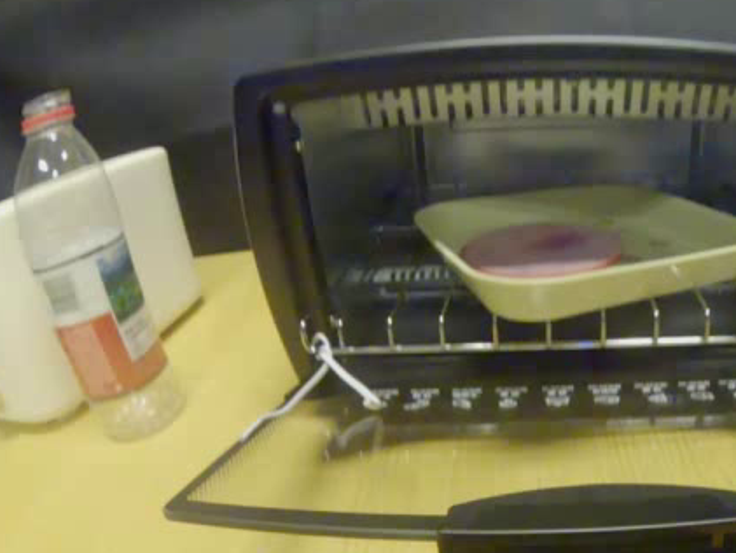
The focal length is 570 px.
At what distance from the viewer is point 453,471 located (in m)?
0.243

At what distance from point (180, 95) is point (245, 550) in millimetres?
563

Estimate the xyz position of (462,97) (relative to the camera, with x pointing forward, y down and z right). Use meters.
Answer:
(0.230, -0.088, 0.035)

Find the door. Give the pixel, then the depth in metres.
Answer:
(583, 466), 0.227 metres

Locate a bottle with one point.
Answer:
[84,265]

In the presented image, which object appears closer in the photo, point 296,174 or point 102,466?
point 296,174

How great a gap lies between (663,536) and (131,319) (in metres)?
0.321

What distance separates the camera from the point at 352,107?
0.806 feet

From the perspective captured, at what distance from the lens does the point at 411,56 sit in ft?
0.729

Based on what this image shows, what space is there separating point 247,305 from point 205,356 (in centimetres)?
9.2

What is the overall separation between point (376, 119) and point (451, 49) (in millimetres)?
51

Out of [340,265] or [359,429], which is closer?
[359,429]

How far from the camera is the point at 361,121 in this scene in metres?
0.253

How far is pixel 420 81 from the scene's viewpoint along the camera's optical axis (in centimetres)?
22.5

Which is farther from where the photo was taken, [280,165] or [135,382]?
[135,382]

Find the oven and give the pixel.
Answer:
(600, 221)

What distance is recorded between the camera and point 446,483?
236 mm

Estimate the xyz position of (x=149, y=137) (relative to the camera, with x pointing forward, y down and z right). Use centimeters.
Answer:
(63.8, -19.6, -28.0)

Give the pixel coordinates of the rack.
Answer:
(565, 326)

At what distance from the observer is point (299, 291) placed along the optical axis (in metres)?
0.299

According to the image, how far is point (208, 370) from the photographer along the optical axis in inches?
16.06
